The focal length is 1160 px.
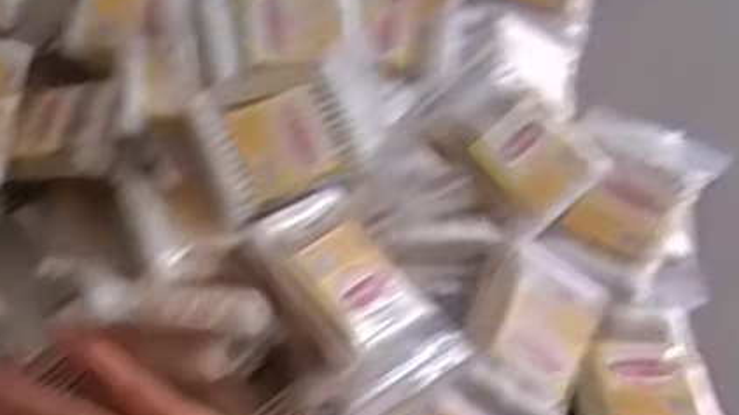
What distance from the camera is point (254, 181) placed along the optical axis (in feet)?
1.632

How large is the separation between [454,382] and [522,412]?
34 millimetres

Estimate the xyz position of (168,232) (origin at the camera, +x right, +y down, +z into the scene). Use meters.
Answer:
(-0.083, 0.010, 0.478)

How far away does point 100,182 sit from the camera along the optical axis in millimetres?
500

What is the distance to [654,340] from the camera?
1.801ft

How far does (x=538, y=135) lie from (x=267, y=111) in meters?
0.139

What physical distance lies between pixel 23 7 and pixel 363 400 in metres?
0.245

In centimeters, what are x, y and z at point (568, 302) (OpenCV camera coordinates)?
(8.5, 4.1, 53.3)

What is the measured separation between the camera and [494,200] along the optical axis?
0.547m

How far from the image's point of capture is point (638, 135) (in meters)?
0.587

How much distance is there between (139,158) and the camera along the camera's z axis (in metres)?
0.505

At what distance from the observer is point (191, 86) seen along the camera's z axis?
0.499m

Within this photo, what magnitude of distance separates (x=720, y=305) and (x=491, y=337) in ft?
3.036

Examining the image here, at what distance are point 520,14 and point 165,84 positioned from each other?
20.1cm

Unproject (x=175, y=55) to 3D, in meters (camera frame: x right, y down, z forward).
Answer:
(-0.084, -0.067, 0.502)

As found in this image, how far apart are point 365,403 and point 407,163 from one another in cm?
11.6

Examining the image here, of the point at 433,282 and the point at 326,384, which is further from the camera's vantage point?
the point at 433,282

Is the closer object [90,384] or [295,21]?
[90,384]

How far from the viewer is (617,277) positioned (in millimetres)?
547

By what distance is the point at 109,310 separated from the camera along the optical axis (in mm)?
448
